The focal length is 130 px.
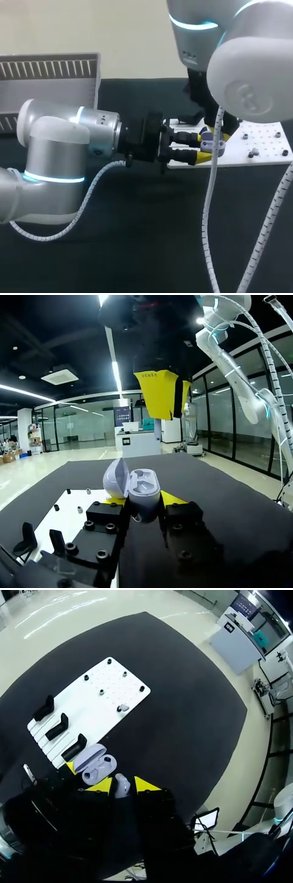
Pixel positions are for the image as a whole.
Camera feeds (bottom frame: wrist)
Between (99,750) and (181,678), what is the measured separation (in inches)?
13.41

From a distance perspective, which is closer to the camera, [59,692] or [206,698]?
[59,692]

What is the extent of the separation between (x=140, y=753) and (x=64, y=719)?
0.598ft

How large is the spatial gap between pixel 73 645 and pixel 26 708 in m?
0.25

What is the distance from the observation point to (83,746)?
238 mm

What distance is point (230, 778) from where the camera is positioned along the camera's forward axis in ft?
4.26

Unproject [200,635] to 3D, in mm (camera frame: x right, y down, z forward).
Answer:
(1024, -1709, 1582)

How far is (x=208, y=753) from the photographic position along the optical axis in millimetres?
350

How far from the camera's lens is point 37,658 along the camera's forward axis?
0.24 m

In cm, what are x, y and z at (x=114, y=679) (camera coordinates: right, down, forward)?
(-7.8, -14.5, 29.7)

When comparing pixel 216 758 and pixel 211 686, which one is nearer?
pixel 216 758

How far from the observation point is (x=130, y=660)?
1.070 ft

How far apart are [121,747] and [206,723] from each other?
25.8cm

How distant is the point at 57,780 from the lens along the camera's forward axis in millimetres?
133

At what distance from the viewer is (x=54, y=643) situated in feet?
0.88

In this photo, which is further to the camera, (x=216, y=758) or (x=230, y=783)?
(x=230, y=783)

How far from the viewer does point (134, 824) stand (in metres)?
0.26
